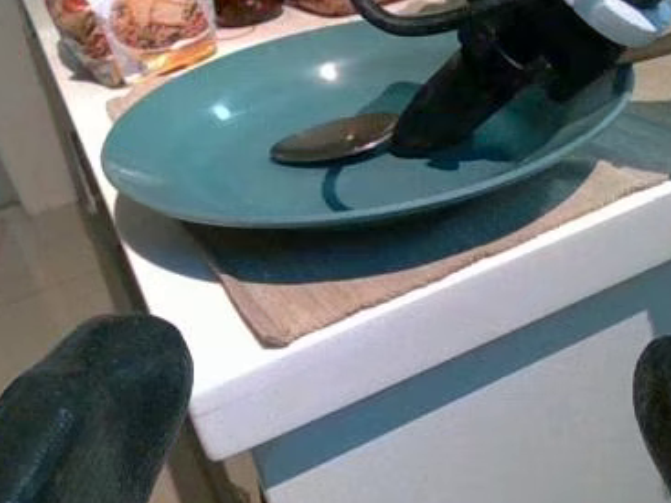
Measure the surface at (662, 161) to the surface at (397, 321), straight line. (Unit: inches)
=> 5.3 in
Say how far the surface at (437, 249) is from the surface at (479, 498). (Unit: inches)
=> 5.8 in
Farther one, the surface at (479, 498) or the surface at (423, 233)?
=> the surface at (479, 498)
